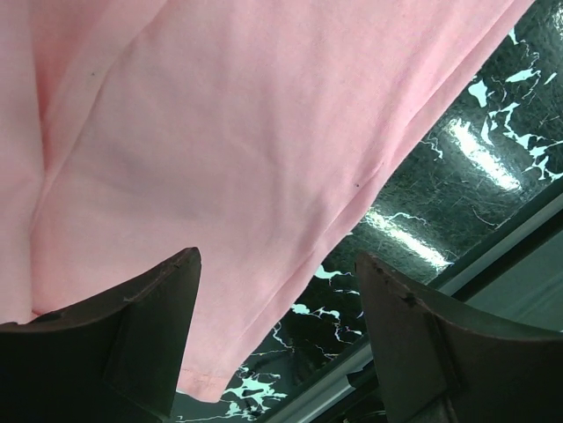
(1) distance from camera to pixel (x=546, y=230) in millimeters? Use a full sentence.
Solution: The camera sees pixel (x=546, y=230) at a depth of 224 millimetres.
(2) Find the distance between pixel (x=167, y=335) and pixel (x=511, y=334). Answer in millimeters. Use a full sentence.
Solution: Measured in 3D, the distance from pixel (x=167, y=335) to pixel (x=511, y=334) is 91 millimetres.
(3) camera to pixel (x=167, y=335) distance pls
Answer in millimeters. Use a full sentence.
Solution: Pixel (x=167, y=335) has a depth from the camera of 107 millimetres.
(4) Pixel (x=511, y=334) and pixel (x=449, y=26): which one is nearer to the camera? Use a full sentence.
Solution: When pixel (x=511, y=334) and pixel (x=449, y=26) are compared by distance to the camera, the closer is pixel (x=511, y=334).
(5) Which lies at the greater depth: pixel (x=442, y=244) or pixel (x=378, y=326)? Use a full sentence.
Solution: Out of pixel (x=442, y=244) and pixel (x=378, y=326), the one further from the camera is pixel (x=442, y=244).
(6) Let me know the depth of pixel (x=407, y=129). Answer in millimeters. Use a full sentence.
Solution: Along the camera's viewing axis, pixel (x=407, y=129) is 160 millimetres out.
